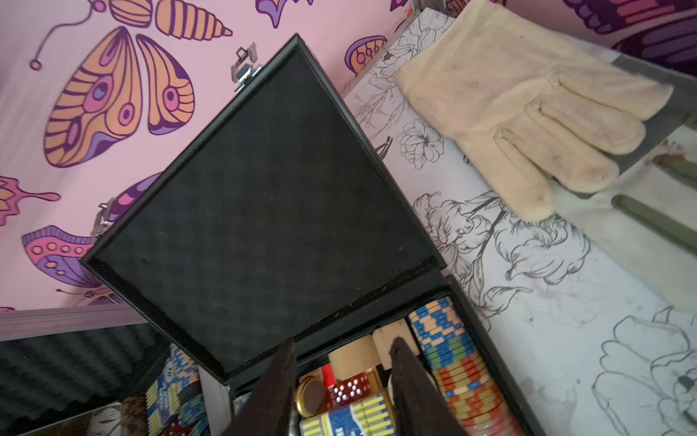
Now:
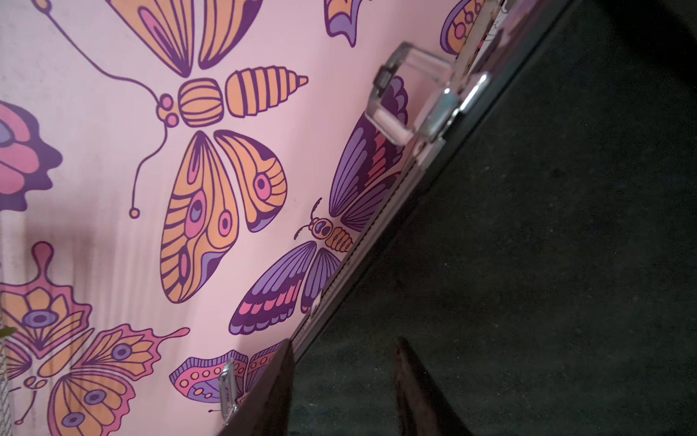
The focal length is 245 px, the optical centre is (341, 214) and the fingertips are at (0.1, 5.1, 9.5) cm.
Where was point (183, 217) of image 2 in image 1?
[86, 90]
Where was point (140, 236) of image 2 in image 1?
[34, 88]
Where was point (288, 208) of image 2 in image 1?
[190, 127]
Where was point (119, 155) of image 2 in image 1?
[33, 9]
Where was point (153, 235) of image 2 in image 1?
[49, 93]
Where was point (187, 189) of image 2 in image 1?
[97, 69]
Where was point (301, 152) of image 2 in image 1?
[213, 86]
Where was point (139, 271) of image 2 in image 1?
[23, 120]
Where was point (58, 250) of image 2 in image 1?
out of view
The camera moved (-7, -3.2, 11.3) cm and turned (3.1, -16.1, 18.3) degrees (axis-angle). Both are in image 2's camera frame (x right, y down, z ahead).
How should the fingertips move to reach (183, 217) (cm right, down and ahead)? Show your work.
Same point in image 1: (86, 90)
Lens distortion: small, but non-square pixels can throw off triangulation
Estimated depth: about 24.3 cm
Right of the camera = (x - centre x) * depth / focal length = (183 - 341) * 24.3 / 245 = -15.7 cm
Down from the camera = (y - centre y) * depth / focal length = (217 - 214) * 24.3 / 245 = 0.3 cm
Offset = (right, down, depth) - fingertips = (-15.7, 0.3, 24.3) - (0.1, 5.1, 9.5) = (-15.8, -4.8, 14.8) cm
Between the fingers? no
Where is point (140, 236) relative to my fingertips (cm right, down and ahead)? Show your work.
Same point in image 1: (34, 88)
Lens distortion: small, but non-square pixels can throw off triangulation
Estimated depth: about 23.3 cm
Right of the camera = (x - centre x) * depth / focal length = (140 - 341) * 23.3 / 245 = -19.1 cm
Down from the camera = (y - centre y) * depth / focal length = (236 - 214) * 23.3 / 245 = 2.1 cm
Offset = (right, down, depth) - fingertips = (-19.1, 2.1, 23.3) - (0.1, 5.1, 9.5) = (-19.2, -3.0, 13.8) cm
Between the fingers? no
